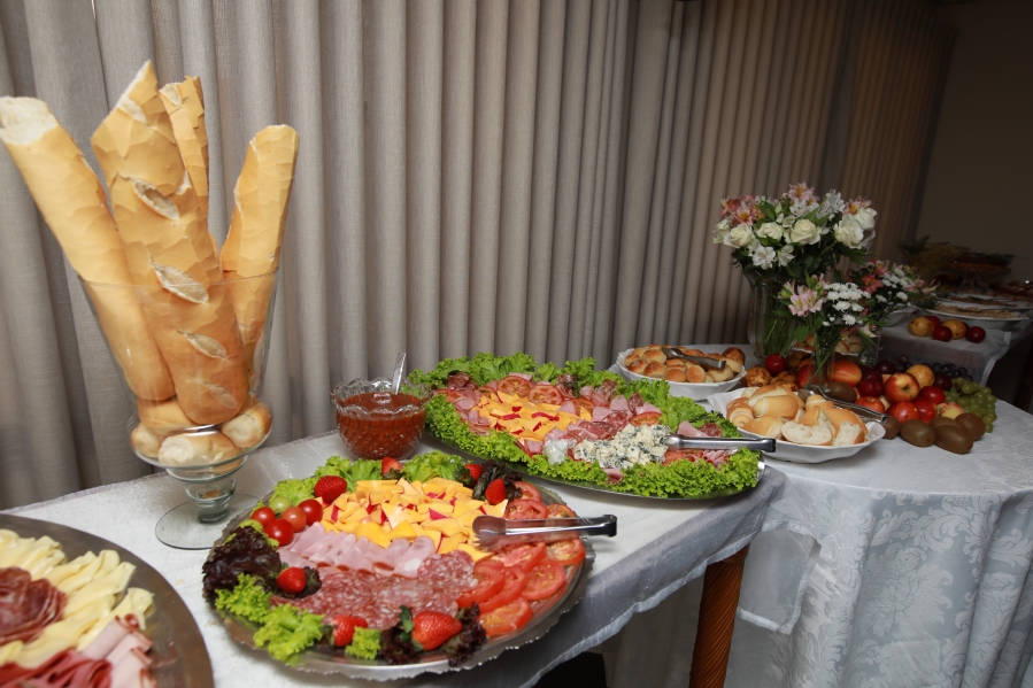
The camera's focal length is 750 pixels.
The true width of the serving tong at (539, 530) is 0.026 m.
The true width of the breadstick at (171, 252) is 0.091 m.
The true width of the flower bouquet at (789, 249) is 0.268 m.
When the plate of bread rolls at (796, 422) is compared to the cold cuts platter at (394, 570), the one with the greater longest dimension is the cold cuts platter.
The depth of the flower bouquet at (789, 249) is 1.614 m.
